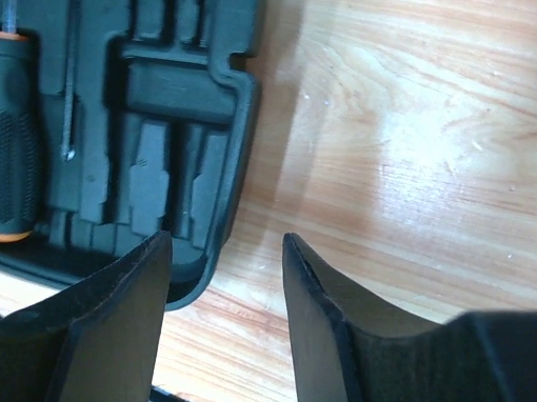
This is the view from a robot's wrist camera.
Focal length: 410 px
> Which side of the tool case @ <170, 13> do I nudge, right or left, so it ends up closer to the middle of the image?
left
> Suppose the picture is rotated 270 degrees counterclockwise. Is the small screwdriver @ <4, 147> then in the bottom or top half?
top
